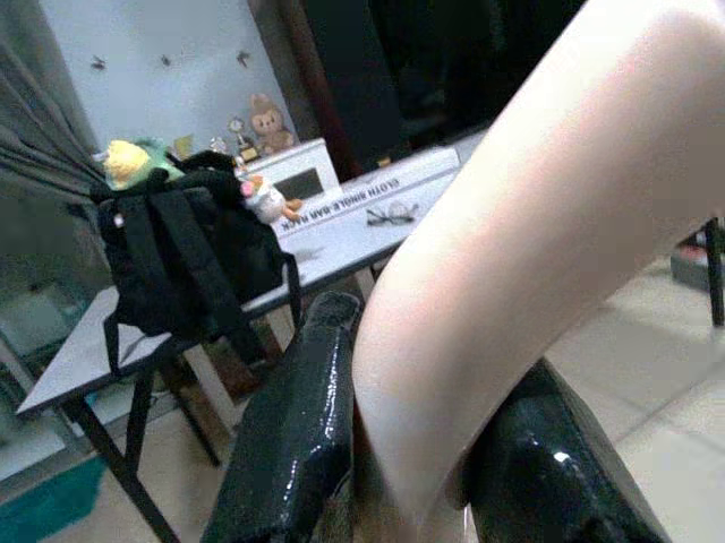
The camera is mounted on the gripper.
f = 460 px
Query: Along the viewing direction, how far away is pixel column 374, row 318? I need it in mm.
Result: Roughly 65 mm.
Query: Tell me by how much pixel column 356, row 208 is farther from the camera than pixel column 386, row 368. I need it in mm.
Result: It's 1023 mm farther away.
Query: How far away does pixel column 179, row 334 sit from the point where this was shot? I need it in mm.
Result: About 740 mm.
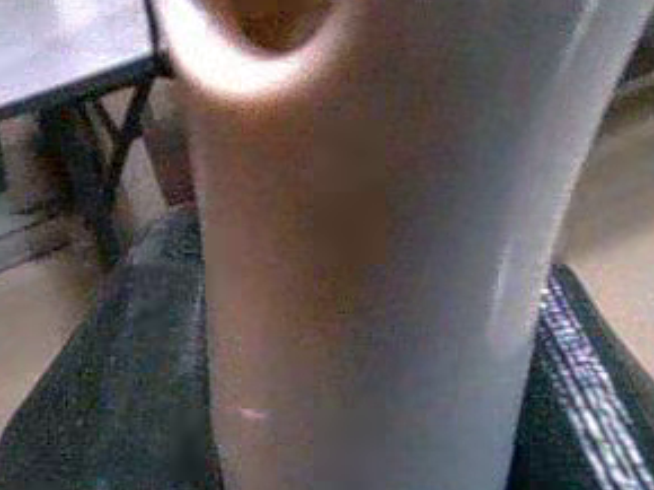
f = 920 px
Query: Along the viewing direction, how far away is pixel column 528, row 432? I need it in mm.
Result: Roughly 63 mm.
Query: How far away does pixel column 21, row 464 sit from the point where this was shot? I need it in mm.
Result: About 63 mm.
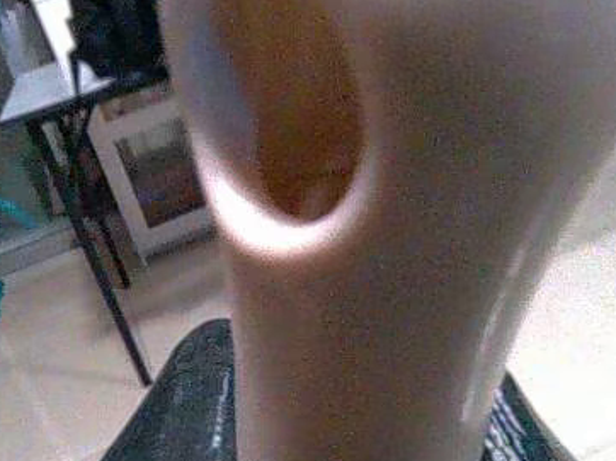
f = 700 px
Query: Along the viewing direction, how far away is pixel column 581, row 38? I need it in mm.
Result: Roughly 50 mm.
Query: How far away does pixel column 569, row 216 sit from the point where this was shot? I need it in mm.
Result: About 60 mm.
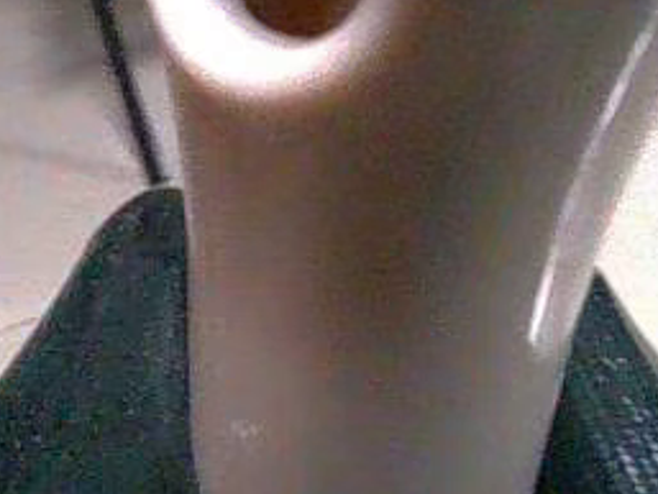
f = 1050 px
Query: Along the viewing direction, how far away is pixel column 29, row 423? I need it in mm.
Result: Roughly 62 mm.
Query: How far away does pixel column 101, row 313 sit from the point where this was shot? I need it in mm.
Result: About 66 mm.
